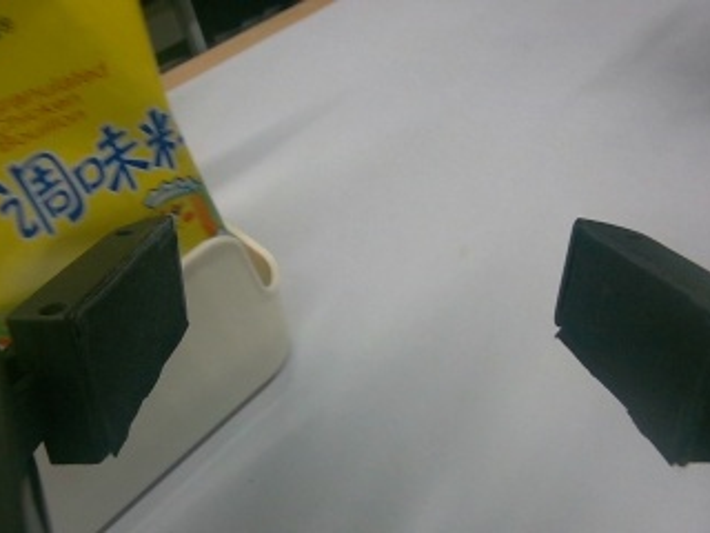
I'd like the distance from the camera to the pouch at (x=5, y=167).
0.121 m
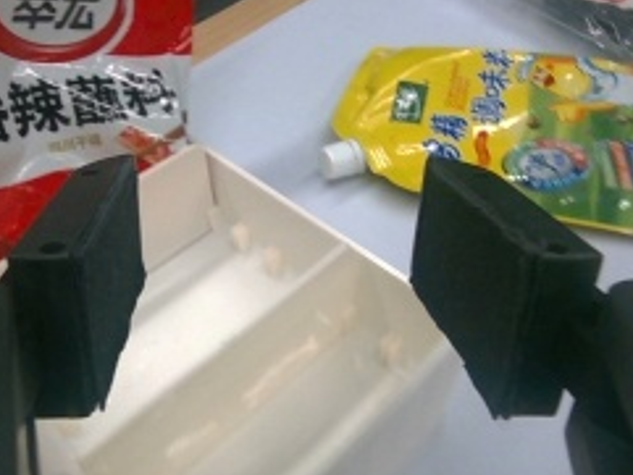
I'd like the distance from the camera to point (x=261, y=452).
0.233 m
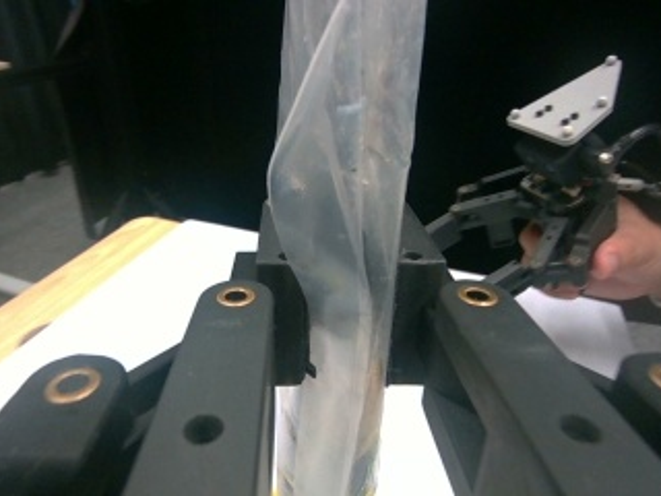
I'd like the distance from the camera to the bag at (x=352, y=207).
0.080 m
